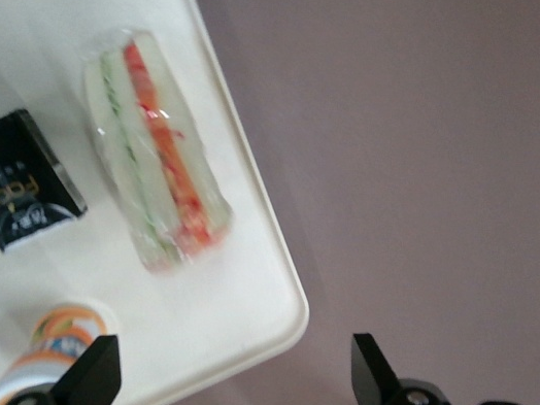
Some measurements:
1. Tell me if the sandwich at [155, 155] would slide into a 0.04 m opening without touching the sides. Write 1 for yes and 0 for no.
0
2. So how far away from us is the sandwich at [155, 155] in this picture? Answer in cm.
about 22.6 cm
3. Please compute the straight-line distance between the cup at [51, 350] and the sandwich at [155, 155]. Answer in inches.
about 5.2 in
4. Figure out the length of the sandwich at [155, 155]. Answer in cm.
about 13.4 cm
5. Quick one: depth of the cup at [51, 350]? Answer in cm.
about 23.5 cm
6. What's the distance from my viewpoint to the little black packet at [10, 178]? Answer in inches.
about 9.2 in
